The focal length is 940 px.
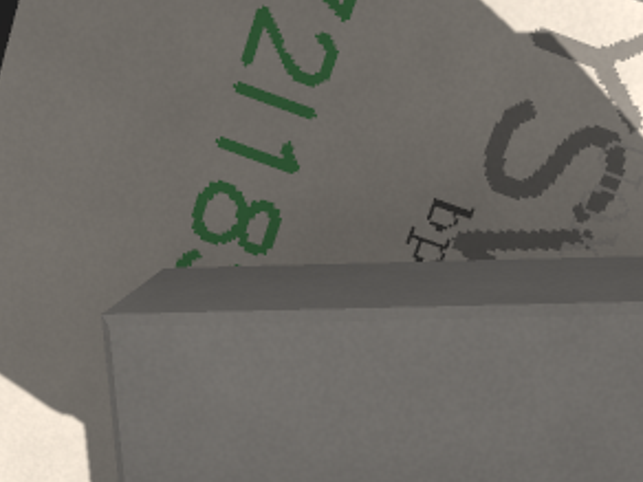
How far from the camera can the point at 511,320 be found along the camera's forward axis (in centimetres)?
11.8

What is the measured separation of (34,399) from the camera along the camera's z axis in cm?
16.2

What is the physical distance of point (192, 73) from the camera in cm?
14.9

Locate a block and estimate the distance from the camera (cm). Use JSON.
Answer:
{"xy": [556, 452], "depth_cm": 12.0}

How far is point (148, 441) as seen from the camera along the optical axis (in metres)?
0.126

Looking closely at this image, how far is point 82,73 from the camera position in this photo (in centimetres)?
15.1

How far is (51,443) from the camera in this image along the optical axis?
6.42 inches

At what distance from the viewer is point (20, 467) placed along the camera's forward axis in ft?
0.540
